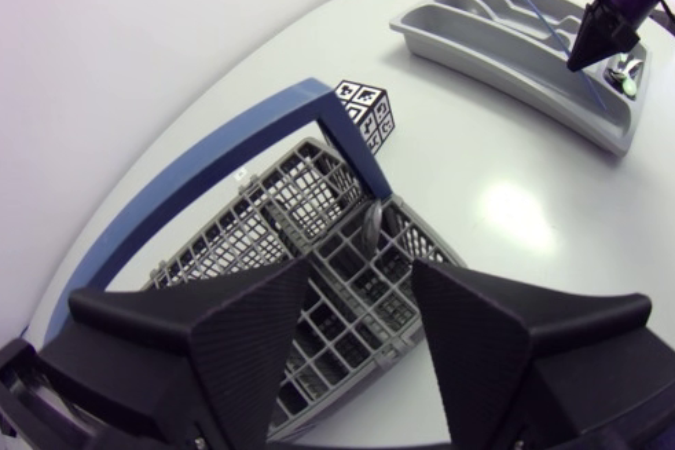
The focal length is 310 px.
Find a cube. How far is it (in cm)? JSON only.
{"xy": [364, 102], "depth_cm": 32.0}
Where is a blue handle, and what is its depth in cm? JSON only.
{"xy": [307, 103], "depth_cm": 10.8}
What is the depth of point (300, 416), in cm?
12.3
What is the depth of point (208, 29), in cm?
49.8
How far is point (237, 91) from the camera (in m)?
0.508
